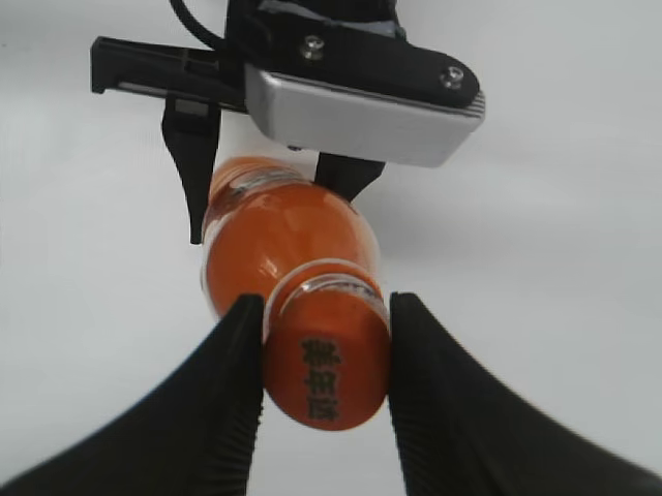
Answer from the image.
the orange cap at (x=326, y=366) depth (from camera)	106 mm
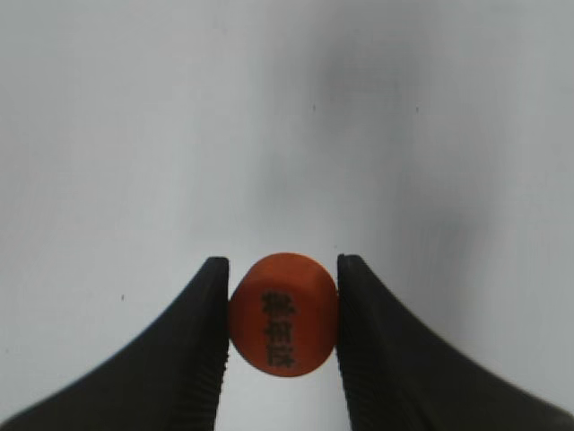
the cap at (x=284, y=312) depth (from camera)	105 mm
